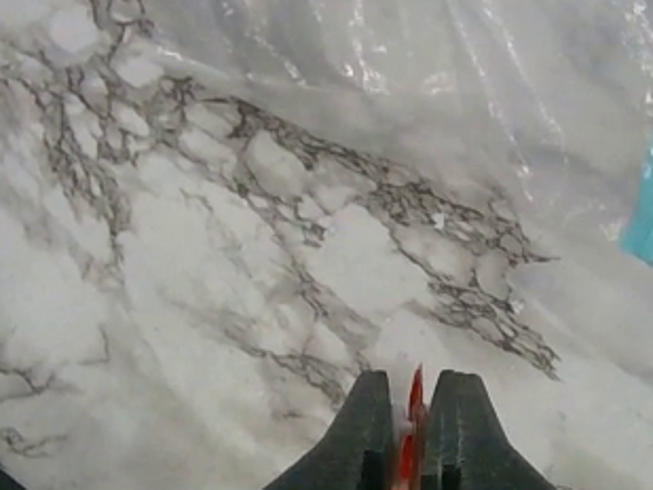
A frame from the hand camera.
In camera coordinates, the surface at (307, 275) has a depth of 38.2 cm.
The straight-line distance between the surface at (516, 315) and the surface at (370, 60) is 12.8 cm.
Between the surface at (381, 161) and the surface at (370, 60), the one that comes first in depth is the surface at (370, 60).
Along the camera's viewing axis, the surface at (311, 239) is 39.0 cm out.
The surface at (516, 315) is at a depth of 36.4 cm.
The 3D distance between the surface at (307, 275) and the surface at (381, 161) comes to 6.9 cm.
